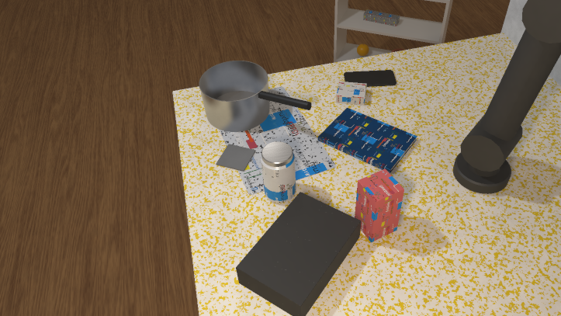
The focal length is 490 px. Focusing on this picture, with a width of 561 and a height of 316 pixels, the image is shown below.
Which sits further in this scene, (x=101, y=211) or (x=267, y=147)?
(x=101, y=211)

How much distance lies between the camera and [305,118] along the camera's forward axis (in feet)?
4.817

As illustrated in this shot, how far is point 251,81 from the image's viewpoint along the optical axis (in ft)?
5.037

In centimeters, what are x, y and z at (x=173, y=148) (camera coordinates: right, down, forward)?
(-59.5, -5.2, 274.7)

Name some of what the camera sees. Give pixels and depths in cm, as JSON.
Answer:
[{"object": "box", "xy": [379, 204], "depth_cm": 105.2}, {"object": "tile", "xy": [236, 158], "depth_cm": 135.8}, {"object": "book", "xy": [368, 139], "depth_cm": 136.8}, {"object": "phone", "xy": [372, 78], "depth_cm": 157.9}]

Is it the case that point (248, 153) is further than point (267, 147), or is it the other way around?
point (248, 153)

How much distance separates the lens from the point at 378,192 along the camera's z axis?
1.059m

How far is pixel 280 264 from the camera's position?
1.041 m

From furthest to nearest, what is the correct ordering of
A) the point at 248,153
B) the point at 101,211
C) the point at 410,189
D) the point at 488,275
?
the point at 101,211 → the point at 248,153 → the point at 410,189 → the point at 488,275

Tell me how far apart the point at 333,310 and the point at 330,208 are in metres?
0.228

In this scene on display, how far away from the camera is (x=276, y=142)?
1188mm

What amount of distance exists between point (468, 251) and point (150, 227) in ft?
5.362

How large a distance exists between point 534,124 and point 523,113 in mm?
379

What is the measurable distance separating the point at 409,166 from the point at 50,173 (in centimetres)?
208.0

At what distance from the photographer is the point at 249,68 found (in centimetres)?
150.4

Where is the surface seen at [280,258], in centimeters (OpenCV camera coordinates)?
(0.0, 21.2, 105.2)

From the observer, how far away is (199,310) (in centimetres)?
104.7

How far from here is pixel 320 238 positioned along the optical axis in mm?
1082
